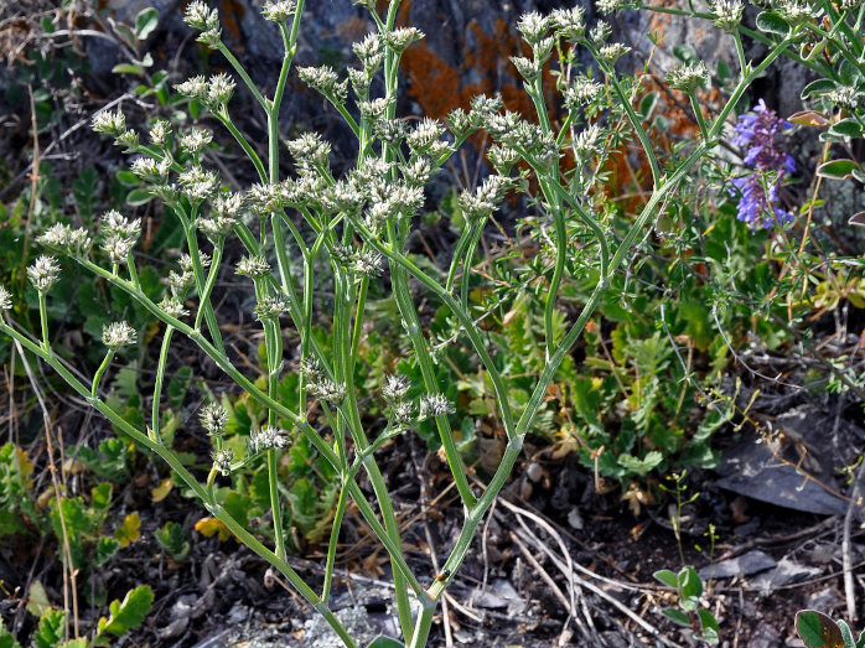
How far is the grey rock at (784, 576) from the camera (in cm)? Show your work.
Edges: (747, 585), (820, 572)
Physical span ≈ 18.8 cm
Apparent span = sqrt((820 - 747)^2 + (585 - 572)^2) = 74 px
Focal length ≈ 1110 px
Depth = focal length * physical span / apparent span = 1110 * 18.8 / 74 = 282.0 cm
